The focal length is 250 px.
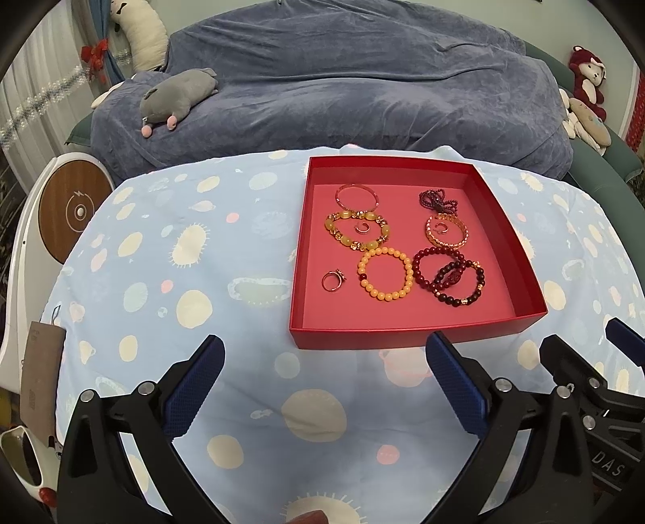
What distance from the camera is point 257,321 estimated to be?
0.753ft

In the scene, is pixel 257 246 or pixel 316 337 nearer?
pixel 316 337

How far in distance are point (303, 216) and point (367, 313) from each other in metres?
0.116

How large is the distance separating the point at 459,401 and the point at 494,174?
0.460m

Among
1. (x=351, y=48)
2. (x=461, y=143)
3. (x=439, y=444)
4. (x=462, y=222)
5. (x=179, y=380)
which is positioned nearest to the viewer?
(x=179, y=380)

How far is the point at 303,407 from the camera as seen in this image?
18.2cm

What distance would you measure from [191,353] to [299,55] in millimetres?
1223

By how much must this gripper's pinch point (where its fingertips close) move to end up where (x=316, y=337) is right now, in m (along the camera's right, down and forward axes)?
(-0.005, 0.024, 0.054)

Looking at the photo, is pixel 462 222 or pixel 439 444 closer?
pixel 439 444

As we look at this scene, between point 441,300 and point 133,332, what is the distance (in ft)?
1.146

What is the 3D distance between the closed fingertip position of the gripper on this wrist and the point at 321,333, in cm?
4.8

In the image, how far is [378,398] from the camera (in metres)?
0.183

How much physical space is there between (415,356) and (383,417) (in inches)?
2.45

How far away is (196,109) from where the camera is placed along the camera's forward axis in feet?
2.563

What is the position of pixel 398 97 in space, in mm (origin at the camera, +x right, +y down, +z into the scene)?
(271, -591, 720)

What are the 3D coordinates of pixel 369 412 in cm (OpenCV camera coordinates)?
(3.8, 12.5, 17.6)

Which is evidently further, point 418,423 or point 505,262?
point 505,262

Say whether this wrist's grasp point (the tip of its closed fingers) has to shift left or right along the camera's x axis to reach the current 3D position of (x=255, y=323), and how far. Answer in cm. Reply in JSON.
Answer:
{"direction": "left", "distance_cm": 6.5}

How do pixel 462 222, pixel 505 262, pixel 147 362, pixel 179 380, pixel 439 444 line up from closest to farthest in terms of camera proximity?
pixel 179 380
pixel 439 444
pixel 147 362
pixel 505 262
pixel 462 222

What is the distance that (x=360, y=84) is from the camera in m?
0.790

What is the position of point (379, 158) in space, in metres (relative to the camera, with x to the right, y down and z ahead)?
(0.076, -0.140, 0.310)

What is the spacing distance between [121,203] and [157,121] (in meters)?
0.619

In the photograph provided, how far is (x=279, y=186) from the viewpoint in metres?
0.355

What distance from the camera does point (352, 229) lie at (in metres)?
0.295

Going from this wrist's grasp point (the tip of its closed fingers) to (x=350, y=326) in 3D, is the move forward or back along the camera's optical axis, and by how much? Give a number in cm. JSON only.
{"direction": "forward", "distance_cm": 9.3}

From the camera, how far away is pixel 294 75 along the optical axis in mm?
914

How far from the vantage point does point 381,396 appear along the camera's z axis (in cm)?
18.4
